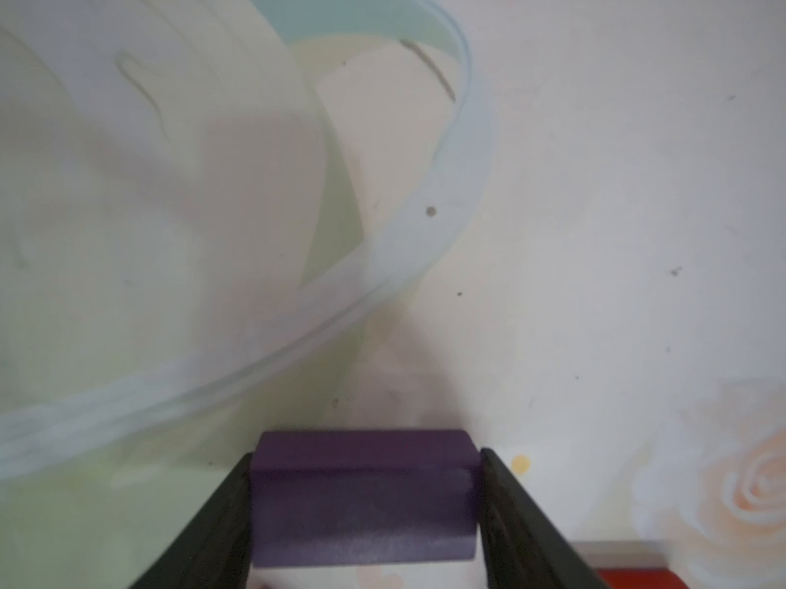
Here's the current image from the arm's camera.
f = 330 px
Where is the purple block left-right relative to the gripper fingers, and how far?

It comes to 0.4 centimetres left.

